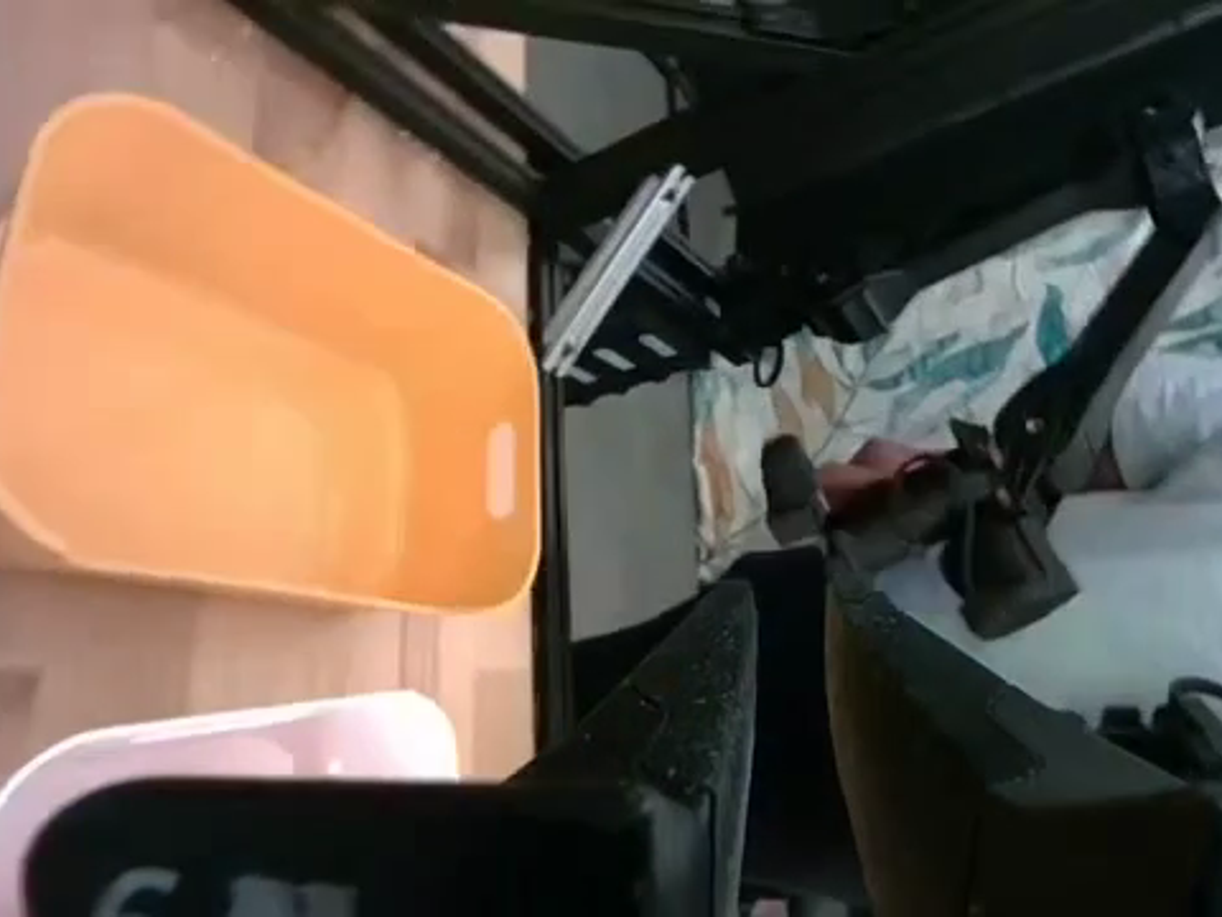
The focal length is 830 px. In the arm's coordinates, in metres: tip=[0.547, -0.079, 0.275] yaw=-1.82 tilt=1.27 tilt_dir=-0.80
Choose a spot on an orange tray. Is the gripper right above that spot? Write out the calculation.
Orange tray: at (227, 406)
Where the gripper would land: (43, 787)
Offset right in the picture ≈ 0.030 m
Offset up in the picture ≈ 0.160 m
Picture right, in the arm's axes = (cos(yaw), sin(yaw)) = (cos(-1.82), sin(-1.82)) = (-0.247, -0.969)
Picture up, in the arm's axes = (-sin(yaw), cos(yaw)) = (0.969, -0.247)
Move = offset right · picture right + offset up · picture up = 0.030 · (-0.247, -0.969) + 0.160 · (0.969, -0.247) = (0.148, -0.069) m
New position = tip + move = (0.547, -0.079) + (0.148, -0.069) = (0.695, -0.148) m
Distance to move = √(0.148² + (-0.069)²) = 0.163 m
Lined up (within 0.02 m)? 0.163 ≥ 0.02, so no
